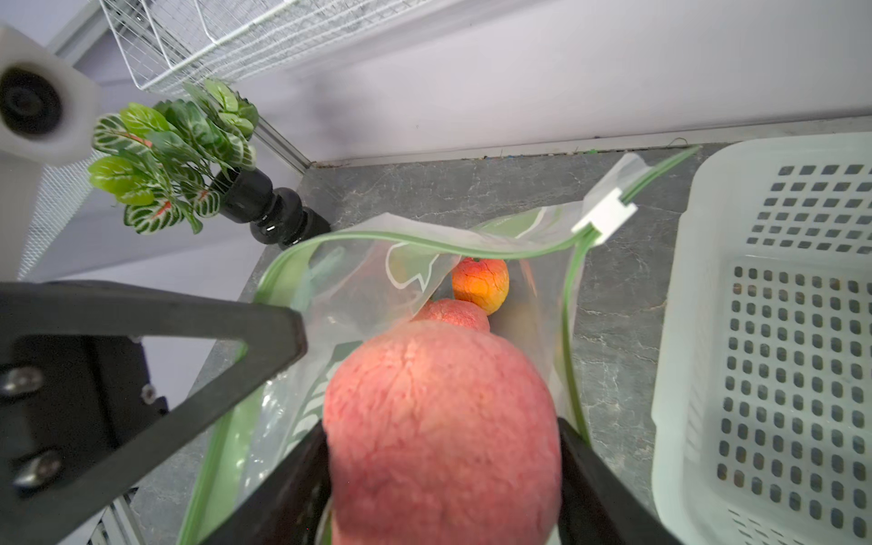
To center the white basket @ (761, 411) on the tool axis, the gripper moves 250 millimetres right and 114 millimetres down.
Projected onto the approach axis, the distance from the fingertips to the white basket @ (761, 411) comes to 104 millimetres.
